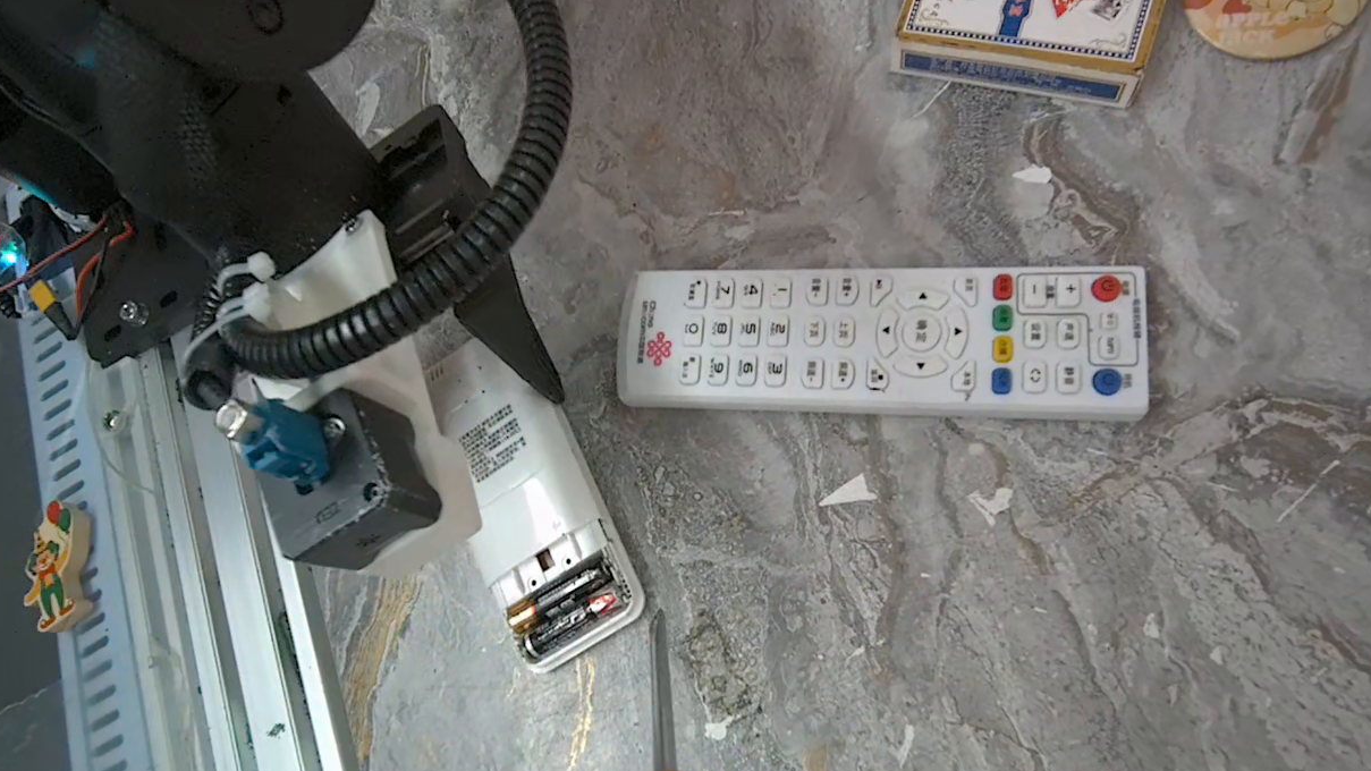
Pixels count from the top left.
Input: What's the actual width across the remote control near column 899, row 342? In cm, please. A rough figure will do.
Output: Somewhere near 5 centimetres.
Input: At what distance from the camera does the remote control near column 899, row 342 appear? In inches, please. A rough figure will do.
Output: About 10 inches from the camera.
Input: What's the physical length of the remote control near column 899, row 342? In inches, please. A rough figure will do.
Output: I'd say 7 inches.
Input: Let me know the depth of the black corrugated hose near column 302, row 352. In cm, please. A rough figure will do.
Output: 16 centimetres, roughly.
